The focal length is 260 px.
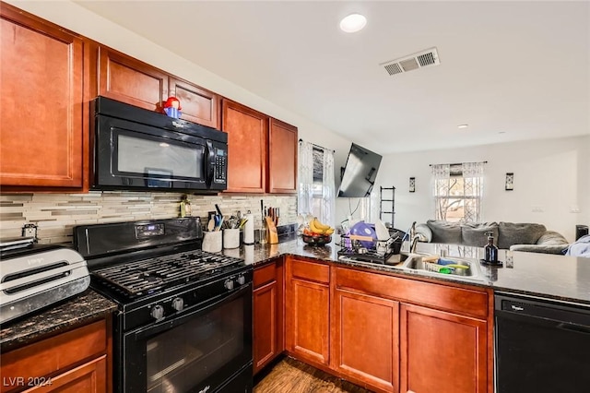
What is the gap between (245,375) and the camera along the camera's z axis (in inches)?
63.3

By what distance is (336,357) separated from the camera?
1.86 metres

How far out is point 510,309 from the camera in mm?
1290

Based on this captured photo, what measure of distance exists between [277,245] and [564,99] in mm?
3335

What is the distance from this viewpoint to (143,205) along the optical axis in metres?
1.72

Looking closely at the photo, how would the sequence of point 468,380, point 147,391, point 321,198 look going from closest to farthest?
point 147,391 → point 468,380 → point 321,198

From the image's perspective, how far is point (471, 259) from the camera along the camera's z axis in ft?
5.94

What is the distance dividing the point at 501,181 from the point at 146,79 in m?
6.30

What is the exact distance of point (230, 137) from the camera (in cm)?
203

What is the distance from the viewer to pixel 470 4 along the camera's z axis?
1.36 m

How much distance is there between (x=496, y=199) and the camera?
208 inches

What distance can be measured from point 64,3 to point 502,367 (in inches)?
117

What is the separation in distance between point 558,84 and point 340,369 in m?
3.09

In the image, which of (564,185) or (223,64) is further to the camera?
(564,185)

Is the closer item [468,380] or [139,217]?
[468,380]

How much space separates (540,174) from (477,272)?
4972 mm

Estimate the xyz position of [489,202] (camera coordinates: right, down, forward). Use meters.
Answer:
(4.04, 0.12, 5.35)

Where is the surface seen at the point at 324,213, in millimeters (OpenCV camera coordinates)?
(451, 257, 3883)

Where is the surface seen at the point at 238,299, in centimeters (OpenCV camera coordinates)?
(-34, 62, 156)

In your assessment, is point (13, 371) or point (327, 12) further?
point (327, 12)

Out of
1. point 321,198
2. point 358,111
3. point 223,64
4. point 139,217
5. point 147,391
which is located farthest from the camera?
point 321,198

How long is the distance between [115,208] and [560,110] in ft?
15.3

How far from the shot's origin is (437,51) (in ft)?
5.91
